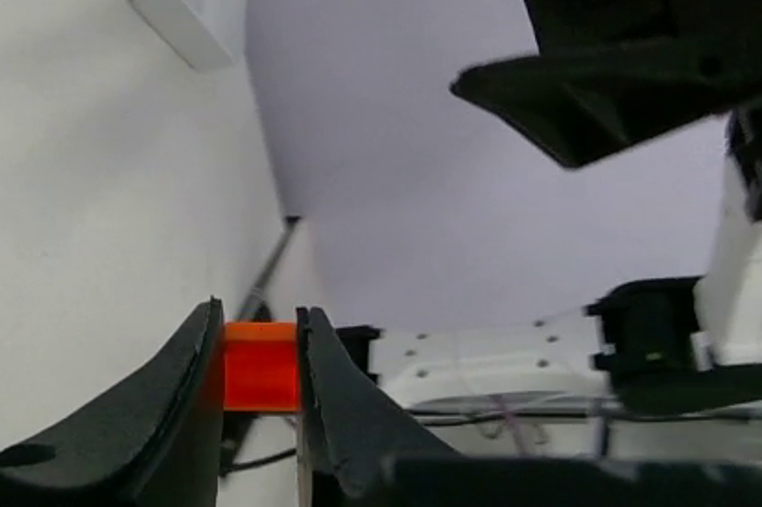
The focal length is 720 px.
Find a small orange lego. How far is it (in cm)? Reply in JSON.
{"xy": [259, 365], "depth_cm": 14.6}
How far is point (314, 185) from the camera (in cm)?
92.8
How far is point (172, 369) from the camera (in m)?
0.104
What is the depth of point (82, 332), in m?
0.487
